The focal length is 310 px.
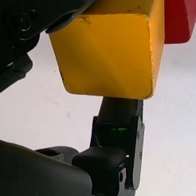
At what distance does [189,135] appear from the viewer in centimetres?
32.5

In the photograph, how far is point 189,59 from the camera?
0.856 feet

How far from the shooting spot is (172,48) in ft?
0.851

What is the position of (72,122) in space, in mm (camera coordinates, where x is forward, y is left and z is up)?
(377, 31, -29)

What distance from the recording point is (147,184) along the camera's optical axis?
1.378ft

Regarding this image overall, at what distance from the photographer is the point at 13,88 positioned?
1.206ft

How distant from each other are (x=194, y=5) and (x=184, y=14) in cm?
2.1

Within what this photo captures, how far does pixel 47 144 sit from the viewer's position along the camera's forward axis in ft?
1.418

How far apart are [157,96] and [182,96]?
0.88 inches

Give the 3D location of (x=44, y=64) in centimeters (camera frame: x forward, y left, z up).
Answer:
(32.1, 5.5, 3.4)

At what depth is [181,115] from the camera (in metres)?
0.309

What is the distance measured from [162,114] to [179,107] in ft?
0.066

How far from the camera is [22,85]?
358 millimetres

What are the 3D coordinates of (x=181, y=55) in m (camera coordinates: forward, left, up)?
(0.261, -0.067, 0.035)

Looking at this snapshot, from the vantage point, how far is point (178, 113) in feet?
1.014
